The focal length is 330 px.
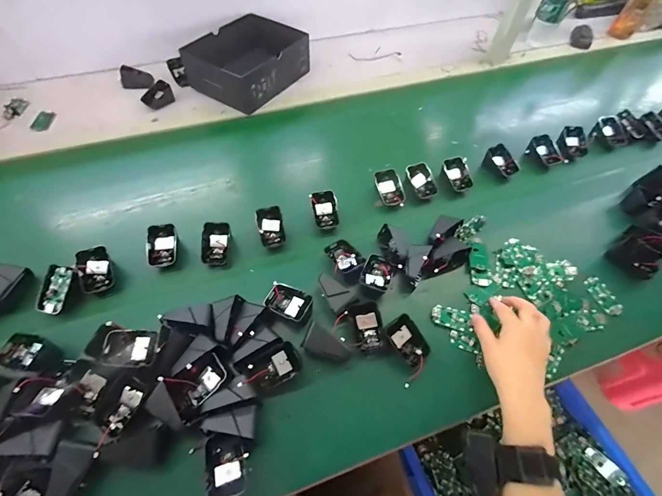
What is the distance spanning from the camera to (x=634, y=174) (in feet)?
2.236

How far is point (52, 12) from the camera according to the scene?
2.744ft

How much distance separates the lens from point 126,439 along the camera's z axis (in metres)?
0.385

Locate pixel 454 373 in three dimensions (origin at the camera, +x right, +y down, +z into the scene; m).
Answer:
(0.174, 0.177, 0.460)

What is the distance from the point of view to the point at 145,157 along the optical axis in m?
0.675

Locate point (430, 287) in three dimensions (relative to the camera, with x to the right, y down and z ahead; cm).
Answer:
(15.9, 6.2, 51.8)

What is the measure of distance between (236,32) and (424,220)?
0.678m

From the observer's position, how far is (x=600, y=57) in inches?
39.68

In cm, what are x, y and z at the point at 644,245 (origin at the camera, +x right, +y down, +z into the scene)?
(51.7, -0.4, 53.8)

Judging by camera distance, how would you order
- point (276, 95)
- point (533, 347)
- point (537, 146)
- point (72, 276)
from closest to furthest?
1. point (533, 347)
2. point (72, 276)
3. point (537, 146)
4. point (276, 95)

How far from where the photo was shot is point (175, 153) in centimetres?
68.3

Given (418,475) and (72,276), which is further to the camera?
(418,475)

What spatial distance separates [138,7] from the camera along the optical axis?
0.956m

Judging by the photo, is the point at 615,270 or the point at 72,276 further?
the point at 615,270

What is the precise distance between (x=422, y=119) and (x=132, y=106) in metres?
0.667

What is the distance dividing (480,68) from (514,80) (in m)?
0.106

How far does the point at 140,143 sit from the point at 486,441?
0.776 metres

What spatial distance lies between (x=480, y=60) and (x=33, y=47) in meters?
1.212

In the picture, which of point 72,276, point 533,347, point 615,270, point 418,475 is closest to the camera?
point 533,347

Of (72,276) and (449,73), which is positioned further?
(449,73)

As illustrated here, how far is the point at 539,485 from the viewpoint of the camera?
0.341m

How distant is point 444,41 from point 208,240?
35.66 inches

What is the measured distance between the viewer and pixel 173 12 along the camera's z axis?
1013 mm
